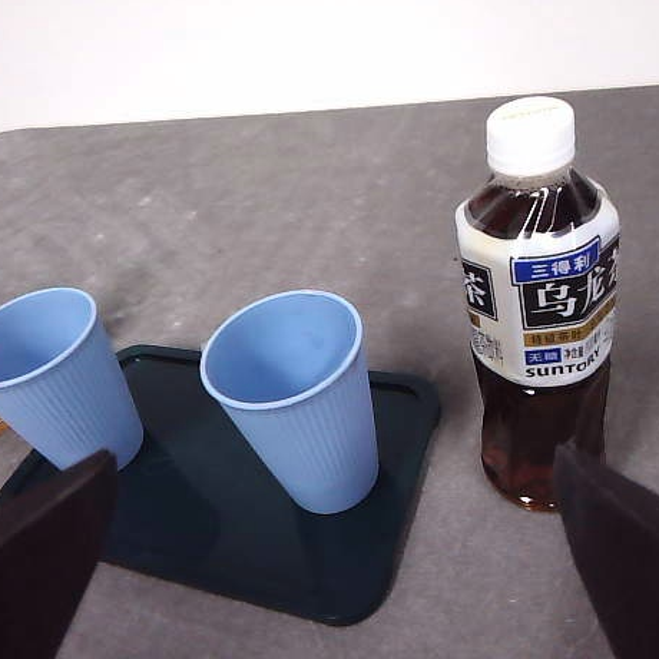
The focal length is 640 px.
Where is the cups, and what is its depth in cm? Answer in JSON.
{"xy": [45, 374], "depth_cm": 34.5}
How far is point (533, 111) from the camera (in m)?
0.227
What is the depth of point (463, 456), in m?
0.376
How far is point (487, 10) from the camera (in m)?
0.641
